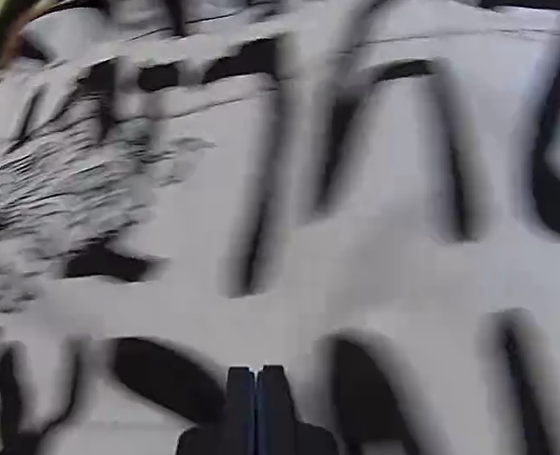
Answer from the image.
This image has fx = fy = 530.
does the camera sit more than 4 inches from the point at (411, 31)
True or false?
true
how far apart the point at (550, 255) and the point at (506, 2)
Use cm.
9.9 centimeters
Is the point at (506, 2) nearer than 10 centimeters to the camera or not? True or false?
false
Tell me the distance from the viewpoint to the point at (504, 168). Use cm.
13.7 centimeters
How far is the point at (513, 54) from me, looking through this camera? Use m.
0.153 meters
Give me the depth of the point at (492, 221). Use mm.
131 millimeters
